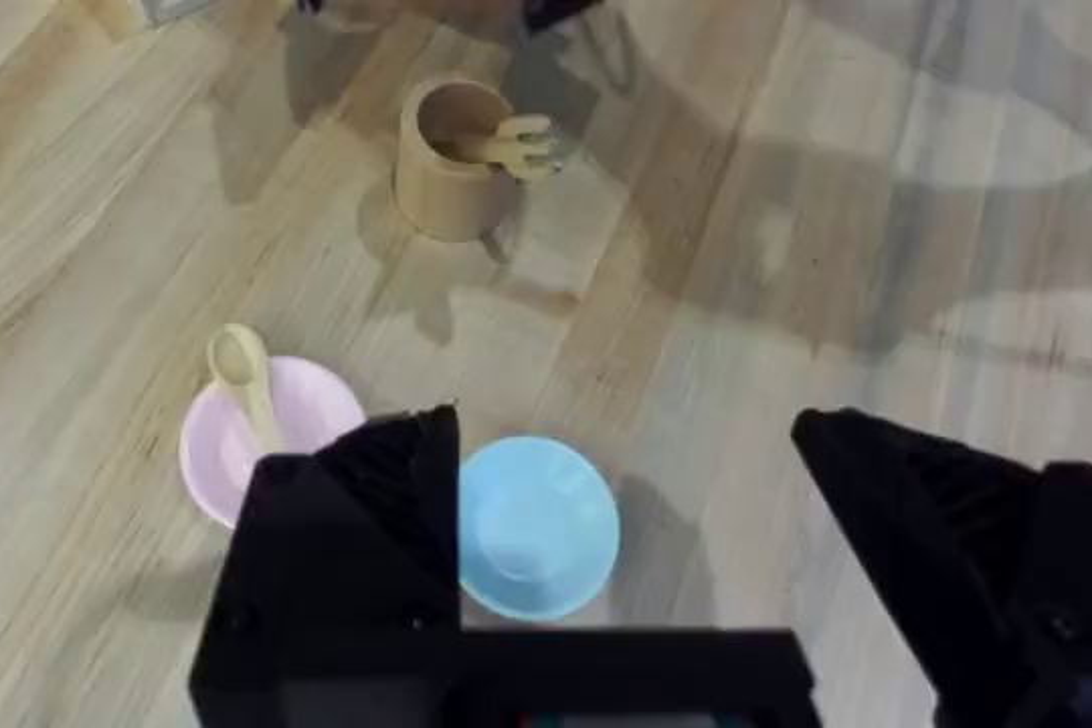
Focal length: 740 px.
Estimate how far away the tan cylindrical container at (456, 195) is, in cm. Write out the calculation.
Physical size ≈ 7.4 cm
Edge pixels: (456, 79), (456, 239)
Apparent size = 239 − 79 = 160 px
Distance from the camera = focal length × physical size / apparent size = 740 × 7.4 / 160 = 34.2 cm
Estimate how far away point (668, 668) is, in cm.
8.7
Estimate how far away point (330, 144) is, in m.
0.39
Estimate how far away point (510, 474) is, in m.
0.33
